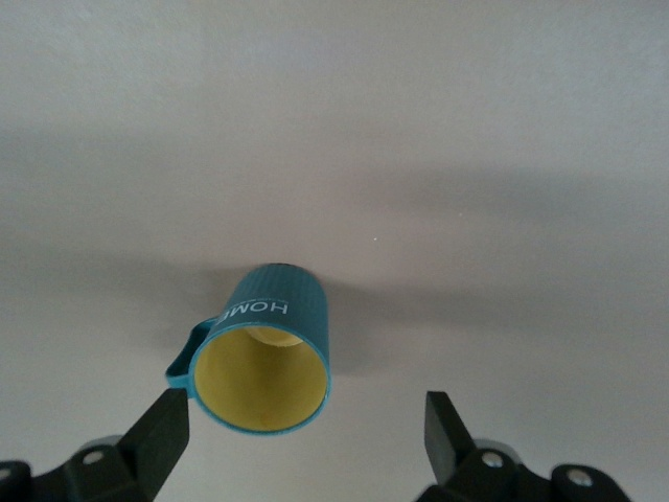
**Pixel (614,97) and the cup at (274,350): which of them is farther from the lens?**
The cup at (274,350).

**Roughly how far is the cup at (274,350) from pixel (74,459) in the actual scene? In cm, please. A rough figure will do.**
23 cm.

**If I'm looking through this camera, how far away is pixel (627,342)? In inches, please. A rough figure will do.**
13 in.

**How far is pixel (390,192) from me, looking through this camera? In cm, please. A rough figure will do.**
29 cm.

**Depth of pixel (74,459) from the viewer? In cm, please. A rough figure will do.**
10 cm.

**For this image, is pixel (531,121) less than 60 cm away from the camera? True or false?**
True.

